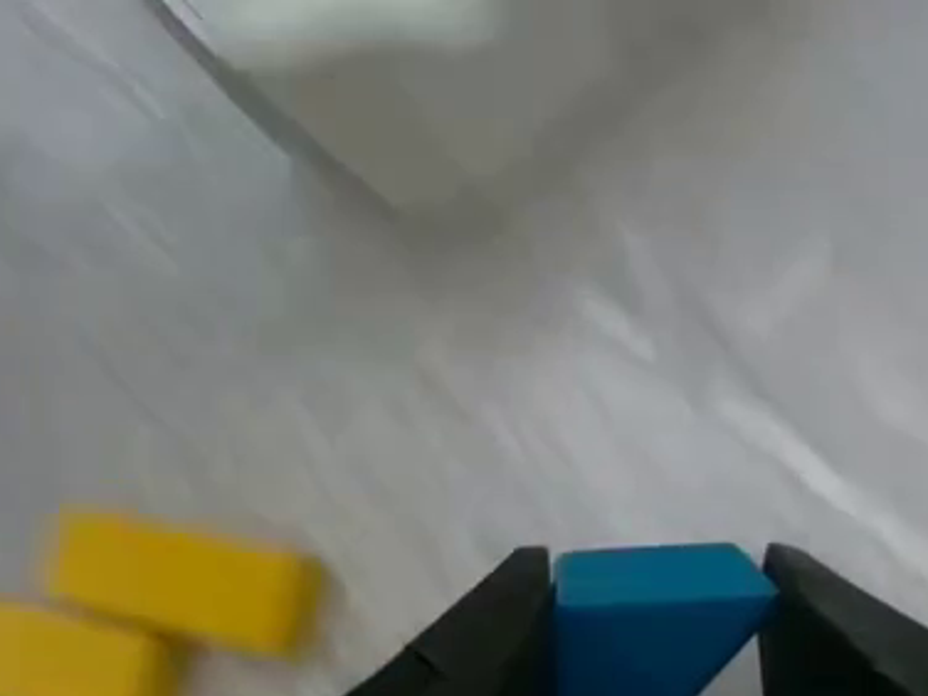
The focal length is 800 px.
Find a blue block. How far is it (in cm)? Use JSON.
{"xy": [662, 605], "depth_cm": 8.8}
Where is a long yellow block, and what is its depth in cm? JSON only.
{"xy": [218, 591], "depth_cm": 20.2}
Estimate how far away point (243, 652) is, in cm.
21.3
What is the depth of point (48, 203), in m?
0.27
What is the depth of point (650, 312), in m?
0.21
